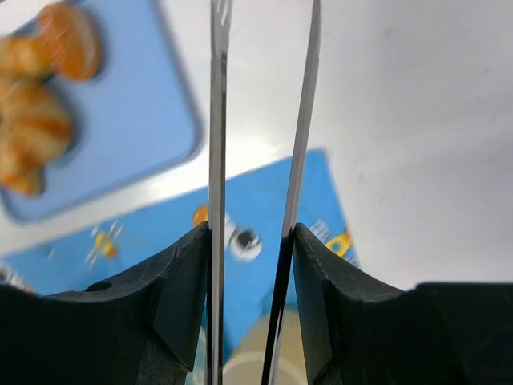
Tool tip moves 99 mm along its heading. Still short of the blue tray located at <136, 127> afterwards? Yep
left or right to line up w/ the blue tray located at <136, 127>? Left
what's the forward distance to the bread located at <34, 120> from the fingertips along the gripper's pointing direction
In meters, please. 0.192 m
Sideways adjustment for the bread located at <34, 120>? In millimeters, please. Left: 244 mm
